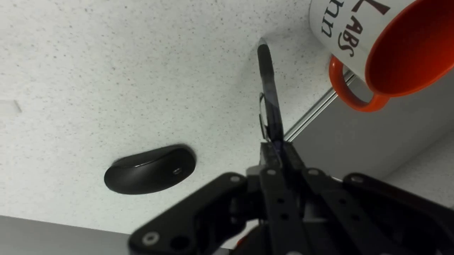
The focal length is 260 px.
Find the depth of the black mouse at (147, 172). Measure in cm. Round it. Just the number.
32
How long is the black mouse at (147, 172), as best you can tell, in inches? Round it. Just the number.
5
